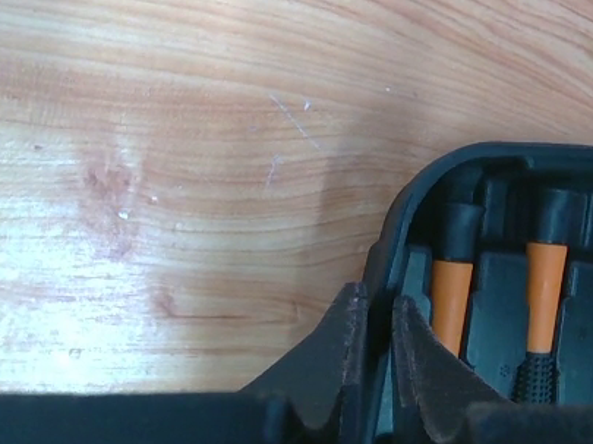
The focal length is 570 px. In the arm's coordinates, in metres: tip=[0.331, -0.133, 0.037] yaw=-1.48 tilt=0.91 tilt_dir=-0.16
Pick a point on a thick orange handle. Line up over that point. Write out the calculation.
Thick orange handle: pixel (450, 276)
Going straight down, the gripper lands at: (354, 293)
Gap right in the picture ≈ 0.019 m
Gap up in the picture ≈ 0.007 m
Picture right, in the arm's axes = (cos(yaw), sin(yaw)) = (cos(-1.48), sin(-1.48)) = (0.091, -0.996)
Picture up, in the arm's axes = (-sin(yaw), cos(yaw)) = (0.996, 0.091)
Move = gap right · picture right + gap up · picture up = 0.019 · (0.091, -0.996) + 0.007 · (0.996, 0.091) = (0.009, -0.018) m
Goal = tip + move = (0.331, -0.133) + (0.009, -0.018) = (0.340, -0.151) m
Distance to move = √(0.009² + (-0.018)²) = 0.02012 m
Lined up to begin with (within 0.02 m)? 0.02012 ≥ 0.02, so no
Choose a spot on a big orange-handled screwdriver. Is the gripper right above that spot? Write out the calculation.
Big orange-handled screwdriver: pixel (535, 386)
Going straight down, the gripper lands at: (354, 293)
Gap right in the picture ≈ 0.047 m
Gap up in the picture ≈ -0.024 m
Picture right, in the arm's axes = (cos(yaw), sin(yaw)) = (cos(-1.48), sin(-1.48)) = (0.091, -0.996)
Picture up, in the arm's axes = (-sin(yaw), cos(yaw)) = (0.996, 0.091)
Move = gap right · picture right + gap up · picture up = 0.047 · (0.091, -0.996) + (-0.024) · (0.996, 0.091) = (-0.020, -0.049) m
Goal = tip + move = (0.331, -0.133) + (-0.020, -0.049) = (0.311, -0.182) m
Distance to move = √((-0.020)² + (-0.049)²) = 0.053 m
Lined up (within 0.02 m)? 0.053 ≥ 0.02, so no
